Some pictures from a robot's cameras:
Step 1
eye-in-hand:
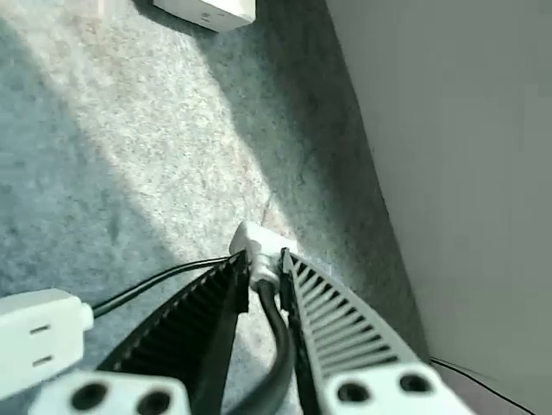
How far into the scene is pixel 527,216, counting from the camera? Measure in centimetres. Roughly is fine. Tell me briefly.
Pixel 527,216 appears at a camera distance of 35 centimeters.
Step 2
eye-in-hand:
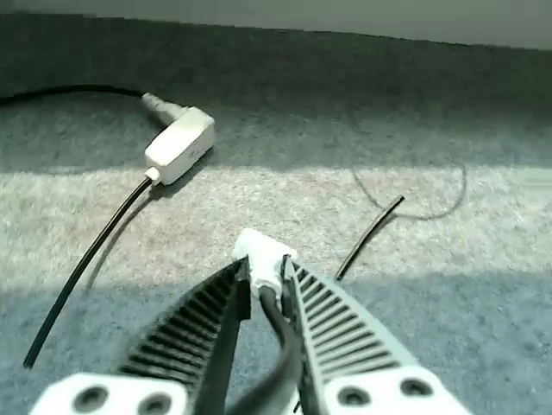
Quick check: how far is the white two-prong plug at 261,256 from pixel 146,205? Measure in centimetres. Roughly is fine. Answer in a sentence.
The straight-line distance between the white two-prong plug at 261,256 and pixel 146,205 is 14 centimeters.
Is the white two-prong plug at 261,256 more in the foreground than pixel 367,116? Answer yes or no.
Yes.
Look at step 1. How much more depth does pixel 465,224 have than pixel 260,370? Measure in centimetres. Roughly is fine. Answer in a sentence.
From the viewpoint, pixel 465,224 is farther than pixel 260,370 by approximately 8 centimeters.
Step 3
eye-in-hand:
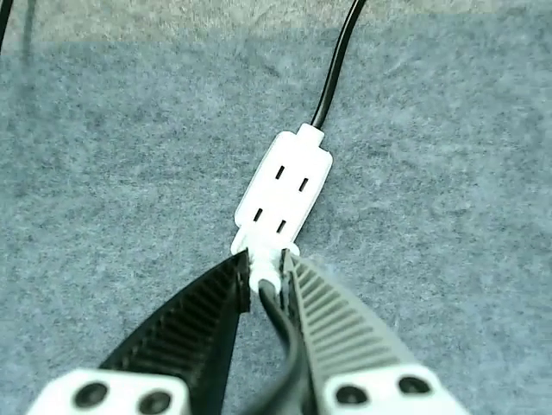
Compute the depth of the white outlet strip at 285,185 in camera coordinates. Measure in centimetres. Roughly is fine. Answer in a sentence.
From where the picture was taken, the white outlet strip at 285,185 is about 17 centimeters away.
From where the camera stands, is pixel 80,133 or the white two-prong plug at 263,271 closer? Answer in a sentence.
Comparing pixel 80,133 and the white two-prong plug at 263,271, the smaller distance from the camera belongs to the white two-prong plug at 263,271.
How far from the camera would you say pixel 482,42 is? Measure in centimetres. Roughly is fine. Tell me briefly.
The z-distance from the camera to pixel 482,42 is 18 centimeters.
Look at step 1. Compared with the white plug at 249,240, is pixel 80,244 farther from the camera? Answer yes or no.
Yes.
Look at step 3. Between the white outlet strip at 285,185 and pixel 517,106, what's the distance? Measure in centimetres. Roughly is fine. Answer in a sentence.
Measured in 3D, the distance from the white outlet strip at 285,185 to pixel 517,106 is 12 centimeters.
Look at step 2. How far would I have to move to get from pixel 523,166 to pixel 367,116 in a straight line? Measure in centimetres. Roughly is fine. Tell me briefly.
Going straight from pixel 523,166 to pixel 367,116 covers 13 centimeters.
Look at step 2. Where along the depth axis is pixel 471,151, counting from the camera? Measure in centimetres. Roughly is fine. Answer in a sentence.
The estimated depth of pixel 471,151 from the camera is 31 centimeters.
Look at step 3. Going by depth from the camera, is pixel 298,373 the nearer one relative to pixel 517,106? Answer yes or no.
Yes.
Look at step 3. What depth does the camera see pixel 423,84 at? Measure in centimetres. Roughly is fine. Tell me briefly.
Pixel 423,84 is at a depth of 18 centimeters.
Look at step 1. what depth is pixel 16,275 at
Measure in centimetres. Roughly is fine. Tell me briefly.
The z-distance from the camera to pixel 16,275 is 16 centimeters.
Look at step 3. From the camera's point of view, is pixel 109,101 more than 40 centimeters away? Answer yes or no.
No.
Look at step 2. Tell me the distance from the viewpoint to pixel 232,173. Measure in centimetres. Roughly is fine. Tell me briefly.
Pixel 232,173 appears at a camera distance of 27 centimeters.
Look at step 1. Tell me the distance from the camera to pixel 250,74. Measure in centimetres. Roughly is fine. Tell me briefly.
Pixel 250,74 sits 29 centimeters from the camera.
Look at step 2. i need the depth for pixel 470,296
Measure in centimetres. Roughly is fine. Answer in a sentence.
Judging by eye, pixel 470,296 is 26 centimeters from the camera.
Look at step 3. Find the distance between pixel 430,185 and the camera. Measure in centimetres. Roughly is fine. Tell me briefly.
Pixel 430,185 lies at roughly 19 centimeters from the camera.
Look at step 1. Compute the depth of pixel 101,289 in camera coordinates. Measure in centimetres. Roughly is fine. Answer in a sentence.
Relative to the camera, pixel 101,289 sits at a depth of 20 centimeters.
